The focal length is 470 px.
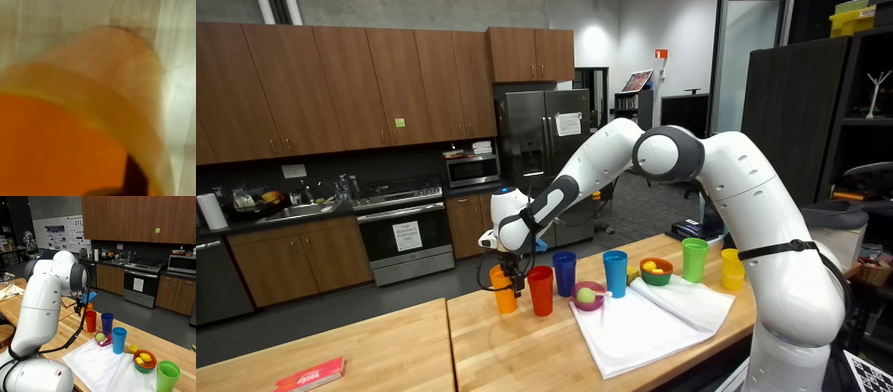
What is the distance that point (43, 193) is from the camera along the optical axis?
210 millimetres

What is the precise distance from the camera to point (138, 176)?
0.136 m

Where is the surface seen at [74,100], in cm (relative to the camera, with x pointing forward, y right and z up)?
(13.2, -0.6, -0.1)

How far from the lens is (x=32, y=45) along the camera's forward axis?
269 mm

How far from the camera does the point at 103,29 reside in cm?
25.0

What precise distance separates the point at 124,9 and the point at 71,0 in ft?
0.095

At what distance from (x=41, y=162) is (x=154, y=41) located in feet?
0.300

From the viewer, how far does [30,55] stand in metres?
0.271

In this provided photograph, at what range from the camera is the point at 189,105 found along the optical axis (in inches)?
10.48

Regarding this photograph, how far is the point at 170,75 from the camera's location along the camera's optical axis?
0.263 metres

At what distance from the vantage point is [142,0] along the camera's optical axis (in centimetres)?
25.0

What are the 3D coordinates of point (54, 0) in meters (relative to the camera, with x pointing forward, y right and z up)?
(0.259, -0.022, 0.052)

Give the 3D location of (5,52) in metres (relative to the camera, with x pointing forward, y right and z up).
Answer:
(0.273, -0.050, 0.025)

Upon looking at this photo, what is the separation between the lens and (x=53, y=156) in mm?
223
